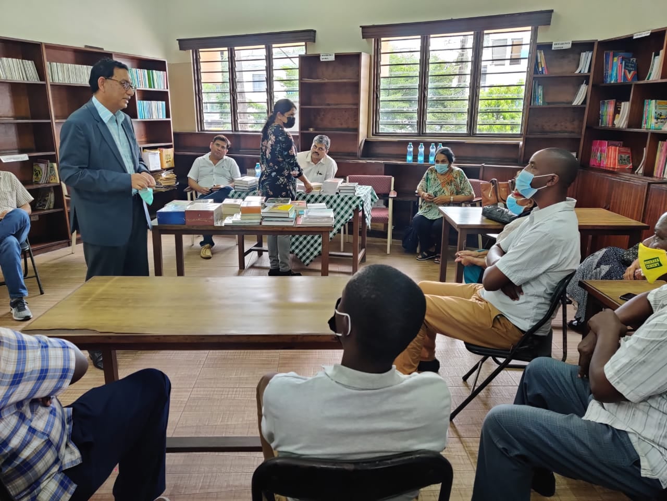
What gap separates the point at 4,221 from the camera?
138 inches

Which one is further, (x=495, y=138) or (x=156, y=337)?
(x=495, y=138)

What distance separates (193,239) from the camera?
571 centimetres

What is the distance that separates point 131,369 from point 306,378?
206cm

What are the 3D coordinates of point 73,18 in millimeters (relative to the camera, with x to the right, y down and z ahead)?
(-3023, -2696, 5426)

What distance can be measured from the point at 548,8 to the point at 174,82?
512cm

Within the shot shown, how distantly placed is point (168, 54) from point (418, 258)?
16.1ft

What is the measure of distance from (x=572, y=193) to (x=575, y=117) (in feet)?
2.92

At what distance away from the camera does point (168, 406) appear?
5.05ft

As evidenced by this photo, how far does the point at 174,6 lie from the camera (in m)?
6.72

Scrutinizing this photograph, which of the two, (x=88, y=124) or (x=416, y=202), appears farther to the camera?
(x=416, y=202)

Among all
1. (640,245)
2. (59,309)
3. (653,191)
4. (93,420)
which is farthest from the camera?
(653,191)

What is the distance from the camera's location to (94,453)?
1226 mm

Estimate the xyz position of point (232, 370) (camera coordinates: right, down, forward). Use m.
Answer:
(-0.58, 0.69, 2.68)

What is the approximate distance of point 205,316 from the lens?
1622 millimetres

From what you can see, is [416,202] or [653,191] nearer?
[653,191]

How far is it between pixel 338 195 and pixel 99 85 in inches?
89.9

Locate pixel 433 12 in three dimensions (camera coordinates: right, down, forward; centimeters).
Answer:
(120, -284, 559)

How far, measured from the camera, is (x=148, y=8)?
6.58m

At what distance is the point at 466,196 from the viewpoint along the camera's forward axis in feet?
15.6

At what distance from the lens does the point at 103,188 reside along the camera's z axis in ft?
8.11

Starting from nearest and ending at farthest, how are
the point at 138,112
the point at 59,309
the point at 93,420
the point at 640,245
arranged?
1. the point at 93,420
2. the point at 59,309
3. the point at 640,245
4. the point at 138,112

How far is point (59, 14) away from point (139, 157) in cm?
375
